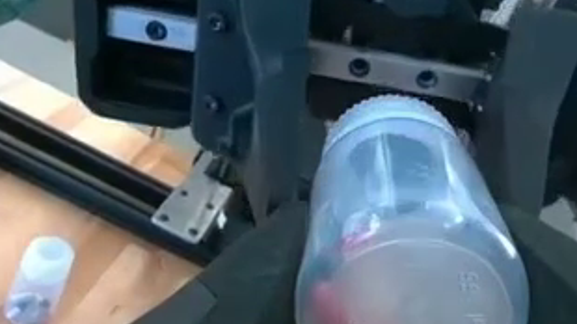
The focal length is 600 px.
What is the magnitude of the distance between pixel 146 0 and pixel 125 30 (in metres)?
0.010

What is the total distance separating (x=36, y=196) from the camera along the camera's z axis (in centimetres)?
57.5

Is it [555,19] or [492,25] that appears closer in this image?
[555,19]

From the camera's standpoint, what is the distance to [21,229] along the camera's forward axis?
53.4 centimetres

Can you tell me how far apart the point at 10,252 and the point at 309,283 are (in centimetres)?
48.4

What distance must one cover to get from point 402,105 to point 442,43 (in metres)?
0.063

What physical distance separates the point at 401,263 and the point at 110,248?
0.515 metres

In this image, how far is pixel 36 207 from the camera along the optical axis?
0.564 m

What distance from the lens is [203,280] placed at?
0.077 metres

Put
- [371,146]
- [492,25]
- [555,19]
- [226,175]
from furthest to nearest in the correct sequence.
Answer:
[226,175] → [492,25] → [555,19] → [371,146]

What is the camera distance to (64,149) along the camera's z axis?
0.621 meters

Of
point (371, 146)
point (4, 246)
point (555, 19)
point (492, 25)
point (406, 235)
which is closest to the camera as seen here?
point (406, 235)

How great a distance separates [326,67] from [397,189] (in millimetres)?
91

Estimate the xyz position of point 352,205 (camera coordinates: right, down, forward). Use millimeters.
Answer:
(9, 6, 84)

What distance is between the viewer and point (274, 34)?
0.462 feet

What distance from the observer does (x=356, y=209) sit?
83mm

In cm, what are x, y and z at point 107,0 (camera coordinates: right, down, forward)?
(-5.2, -4.6, 17.6)

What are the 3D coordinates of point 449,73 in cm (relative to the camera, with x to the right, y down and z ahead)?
(4.6, -2.5, 16.6)

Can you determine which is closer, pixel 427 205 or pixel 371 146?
pixel 427 205

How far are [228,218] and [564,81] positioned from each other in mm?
504

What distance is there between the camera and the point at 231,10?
14.8 cm

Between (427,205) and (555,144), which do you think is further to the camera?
(555,144)

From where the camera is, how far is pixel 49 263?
1.435 feet
